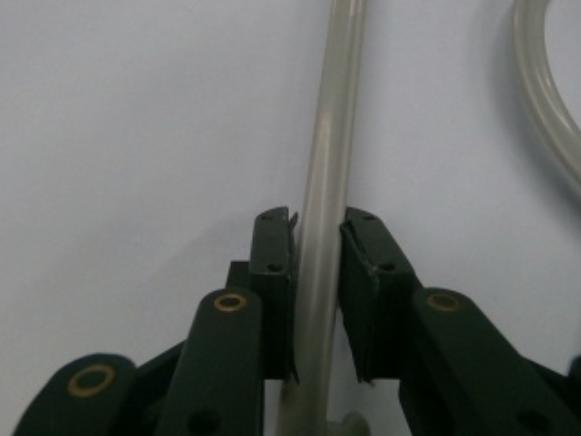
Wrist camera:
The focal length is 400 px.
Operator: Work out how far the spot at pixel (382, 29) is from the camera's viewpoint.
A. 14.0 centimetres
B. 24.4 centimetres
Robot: A.
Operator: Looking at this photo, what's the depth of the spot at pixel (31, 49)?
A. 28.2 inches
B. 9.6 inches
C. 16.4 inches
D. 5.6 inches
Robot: D.
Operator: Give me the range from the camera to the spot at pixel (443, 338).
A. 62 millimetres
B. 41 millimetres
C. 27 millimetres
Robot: A.
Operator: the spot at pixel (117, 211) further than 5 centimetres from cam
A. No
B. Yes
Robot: B.
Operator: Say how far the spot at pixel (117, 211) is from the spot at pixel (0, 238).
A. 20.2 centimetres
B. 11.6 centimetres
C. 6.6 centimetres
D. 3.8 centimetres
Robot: D.
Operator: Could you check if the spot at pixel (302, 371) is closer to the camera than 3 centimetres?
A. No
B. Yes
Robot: A.
